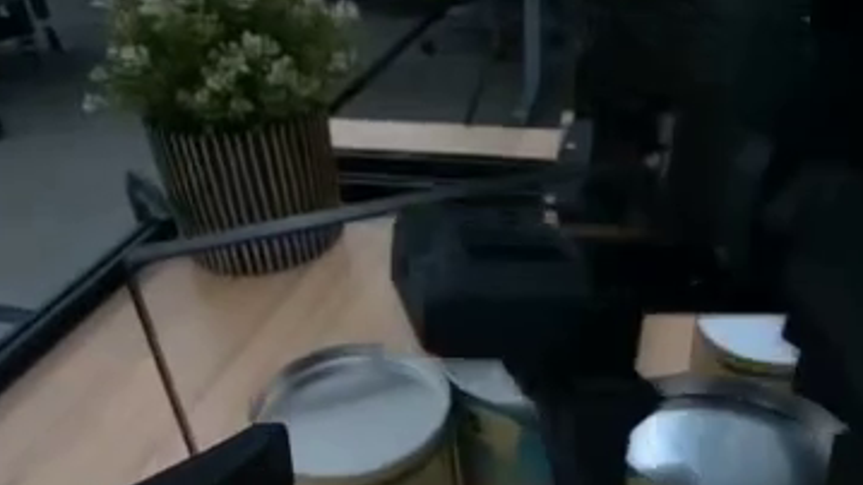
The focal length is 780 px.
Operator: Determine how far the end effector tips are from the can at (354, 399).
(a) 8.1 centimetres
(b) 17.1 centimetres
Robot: b
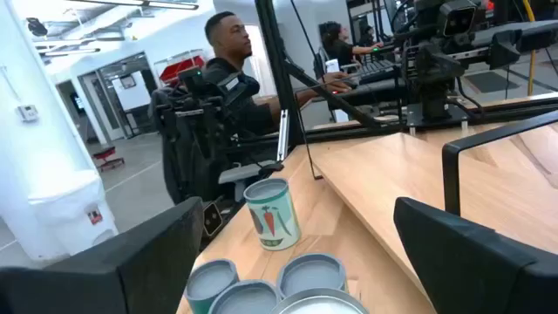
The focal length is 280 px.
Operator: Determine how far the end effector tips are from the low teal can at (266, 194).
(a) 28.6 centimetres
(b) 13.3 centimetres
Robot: a
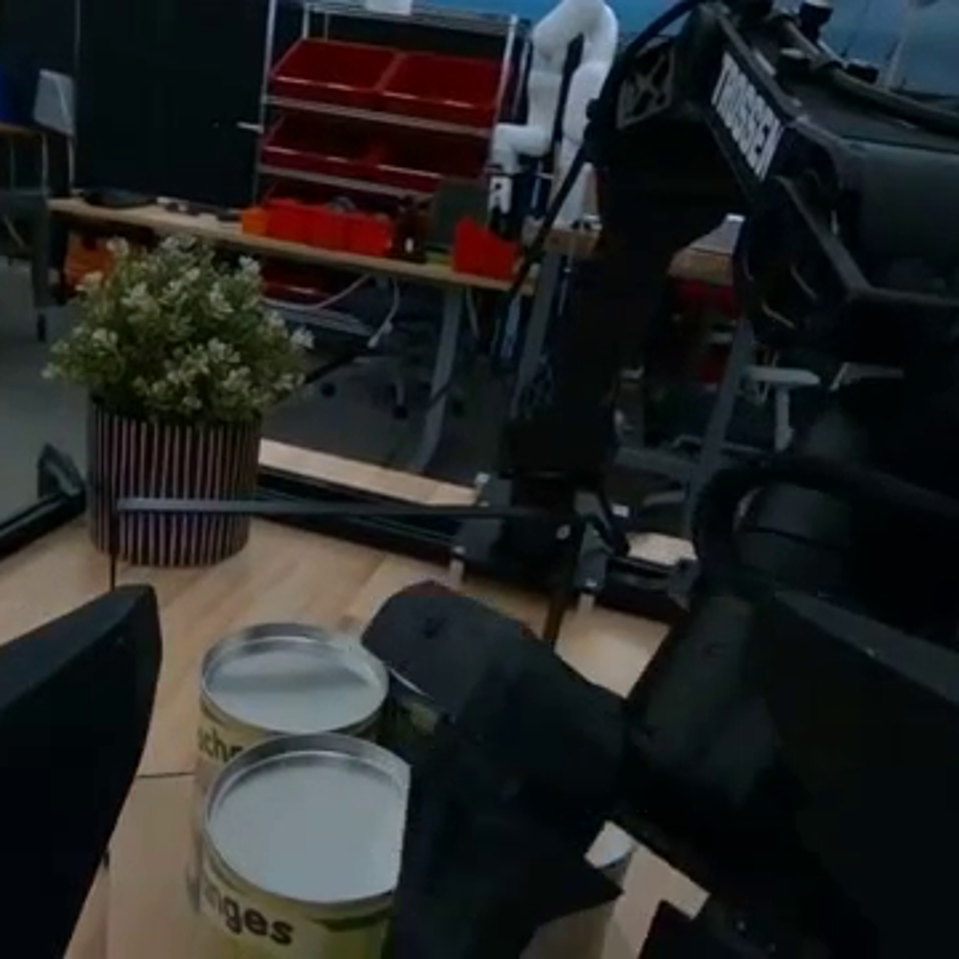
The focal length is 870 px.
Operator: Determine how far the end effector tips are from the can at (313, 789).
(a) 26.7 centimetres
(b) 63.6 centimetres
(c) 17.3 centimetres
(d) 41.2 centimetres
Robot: c
